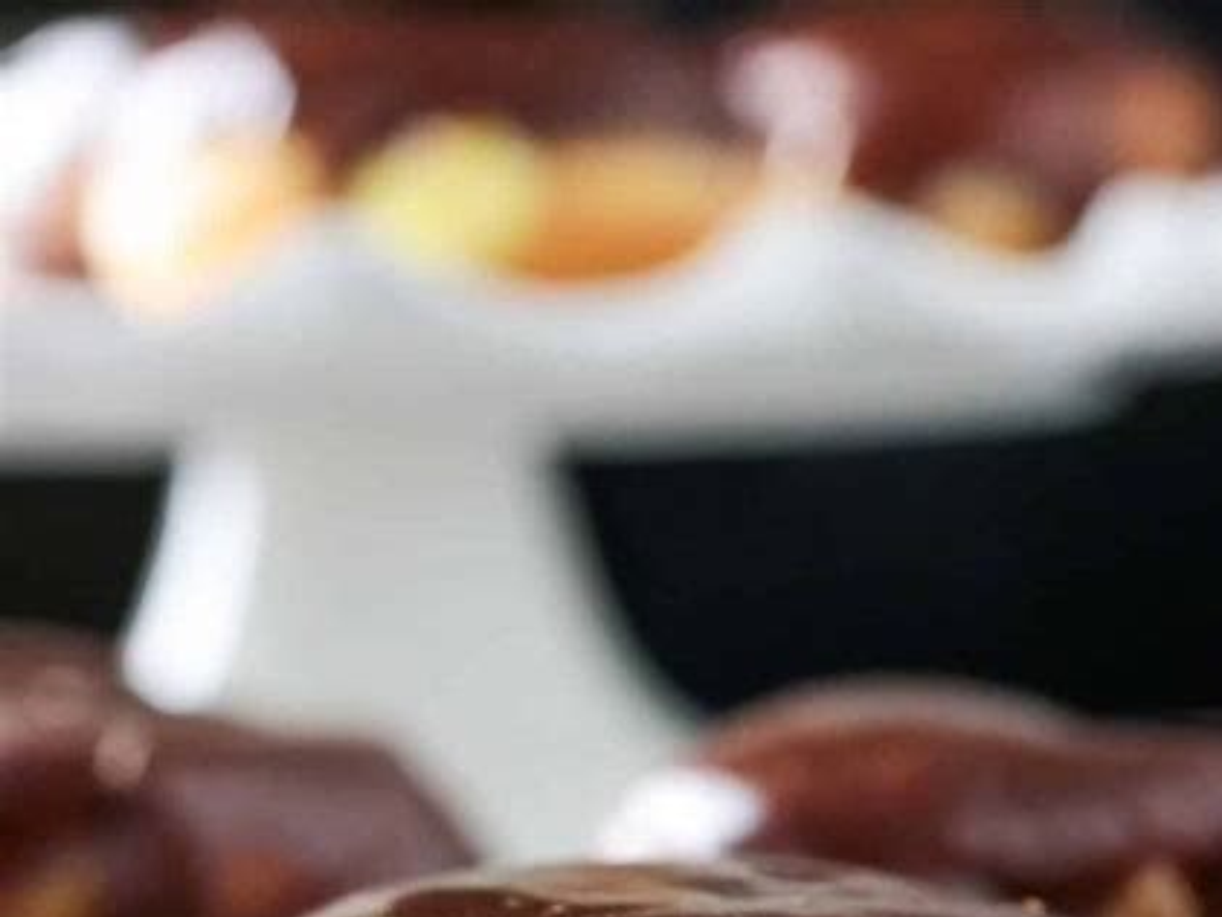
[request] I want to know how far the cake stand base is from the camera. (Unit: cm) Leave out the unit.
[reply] 74.9
